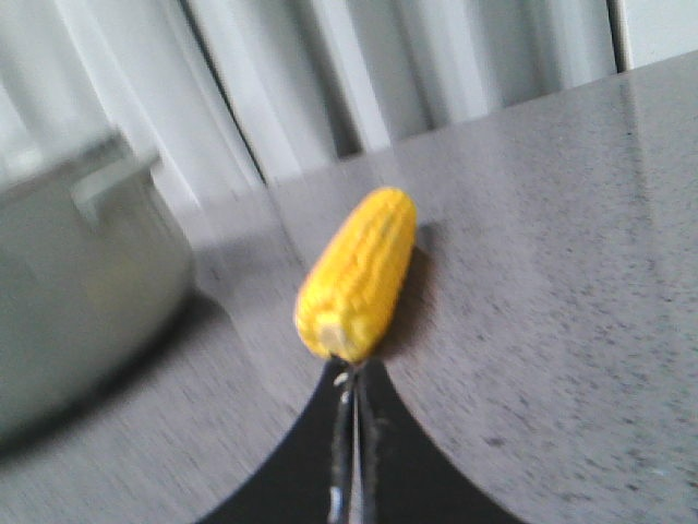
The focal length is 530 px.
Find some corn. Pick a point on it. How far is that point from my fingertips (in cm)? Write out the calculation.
Where the fingertips would meet: pixel (356, 395), depth: about 11.7 cm
Corn: pixel (347, 295), depth: about 26.7 cm
Ahead = object depth - fingertip depth = 26.7 - 11.7 = 15.0 cm
Right of the fingertips: about -0.4 cm
Down from the fingertips: about -0.9 cm
Total distance = sqrt(ahead^2 + right^2 + down^2) = sqrt(15.0^2 + (-0.4)^2 + (-0.9)^2) = 15.0 cm
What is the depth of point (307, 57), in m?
0.679
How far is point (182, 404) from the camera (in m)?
0.316
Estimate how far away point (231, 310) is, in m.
0.409
